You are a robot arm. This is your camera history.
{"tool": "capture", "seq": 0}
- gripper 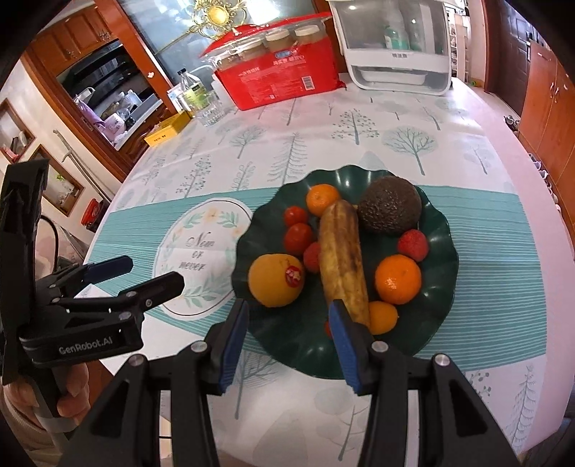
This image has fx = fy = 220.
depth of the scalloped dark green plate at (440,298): 16.2 centimeters
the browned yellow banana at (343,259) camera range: 16.6 centimeters
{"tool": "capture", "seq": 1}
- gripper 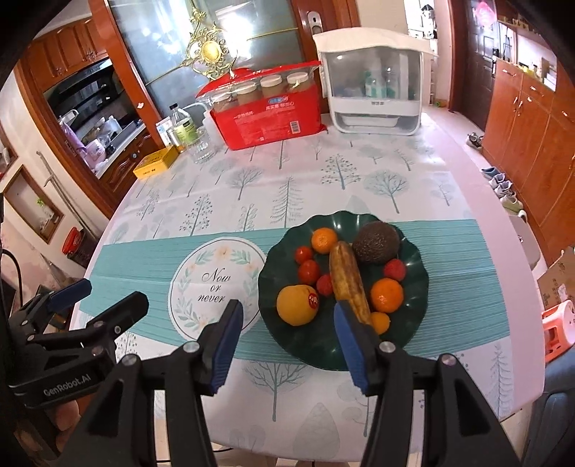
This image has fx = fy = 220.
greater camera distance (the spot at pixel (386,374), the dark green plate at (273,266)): The dark green plate at (273,266)
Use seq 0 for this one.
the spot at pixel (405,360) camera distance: 6.5 centimeters
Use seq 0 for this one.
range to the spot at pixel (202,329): 25.0 centimeters
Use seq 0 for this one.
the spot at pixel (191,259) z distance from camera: 31.1 centimeters
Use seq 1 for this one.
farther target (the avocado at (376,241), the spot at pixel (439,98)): The spot at pixel (439,98)
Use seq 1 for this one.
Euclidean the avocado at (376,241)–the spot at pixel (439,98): 336.8 centimeters
